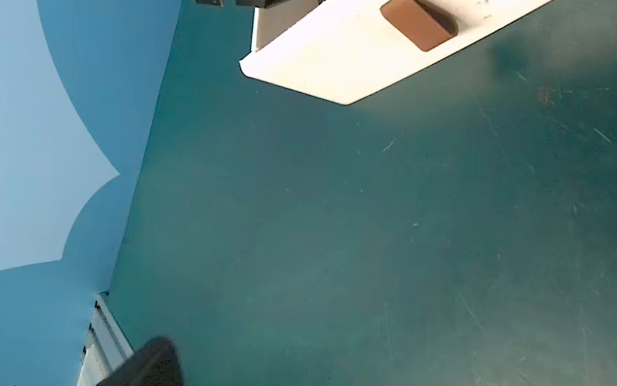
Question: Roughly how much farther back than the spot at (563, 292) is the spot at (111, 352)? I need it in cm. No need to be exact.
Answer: About 53cm.

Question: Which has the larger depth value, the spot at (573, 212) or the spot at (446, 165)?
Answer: The spot at (446, 165), it's more distant.

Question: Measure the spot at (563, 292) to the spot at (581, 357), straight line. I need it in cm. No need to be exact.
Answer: Approximately 2cm.

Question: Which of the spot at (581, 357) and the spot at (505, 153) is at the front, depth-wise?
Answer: The spot at (581, 357) is in front.

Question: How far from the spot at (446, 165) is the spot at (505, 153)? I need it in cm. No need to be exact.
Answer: I get 4cm.

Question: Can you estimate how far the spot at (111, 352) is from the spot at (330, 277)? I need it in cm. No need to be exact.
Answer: Somewhere around 49cm.

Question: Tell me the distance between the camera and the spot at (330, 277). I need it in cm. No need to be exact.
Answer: It's about 34cm away.

